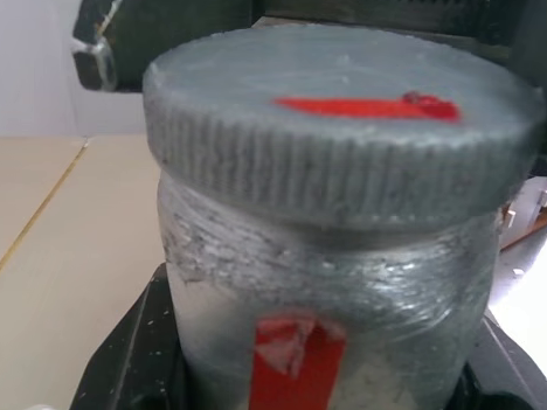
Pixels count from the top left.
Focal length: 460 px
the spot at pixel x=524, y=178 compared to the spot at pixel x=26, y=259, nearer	spot at pixel x=524, y=178
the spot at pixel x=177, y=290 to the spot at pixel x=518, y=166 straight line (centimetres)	4
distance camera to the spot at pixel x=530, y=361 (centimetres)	7
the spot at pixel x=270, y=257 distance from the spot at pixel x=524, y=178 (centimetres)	3
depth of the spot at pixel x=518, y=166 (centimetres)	5
